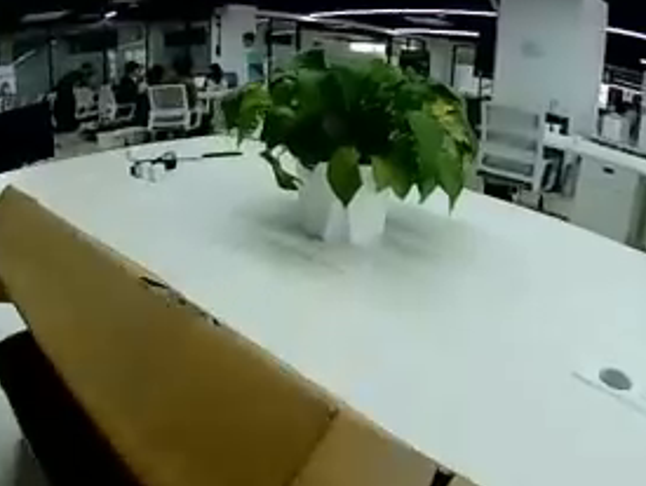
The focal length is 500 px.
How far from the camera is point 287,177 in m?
0.864

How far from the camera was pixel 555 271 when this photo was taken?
726mm

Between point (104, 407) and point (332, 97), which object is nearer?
point (104, 407)

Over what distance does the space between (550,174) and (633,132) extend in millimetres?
2343

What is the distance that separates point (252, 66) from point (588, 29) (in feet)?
13.976

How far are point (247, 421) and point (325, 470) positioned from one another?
0.056ft

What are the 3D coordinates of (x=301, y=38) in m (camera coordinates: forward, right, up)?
(6.443, -0.260, 2.844)

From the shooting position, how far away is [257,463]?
0.081 meters

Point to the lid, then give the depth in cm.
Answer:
(179, 393), 9.5 cm

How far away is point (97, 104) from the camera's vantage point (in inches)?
230.68

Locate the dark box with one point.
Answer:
(73,454)

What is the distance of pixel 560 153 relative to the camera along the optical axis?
315.1 cm

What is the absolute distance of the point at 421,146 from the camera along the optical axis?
2.103ft

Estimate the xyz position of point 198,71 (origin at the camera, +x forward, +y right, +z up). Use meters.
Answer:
(6.445, -1.664, 2.426)

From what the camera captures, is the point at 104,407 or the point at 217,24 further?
the point at 217,24

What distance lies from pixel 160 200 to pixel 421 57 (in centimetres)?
580.7

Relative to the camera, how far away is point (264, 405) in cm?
8.7

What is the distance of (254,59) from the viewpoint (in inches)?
254.07

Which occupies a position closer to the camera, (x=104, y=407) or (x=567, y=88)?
(x=104, y=407)
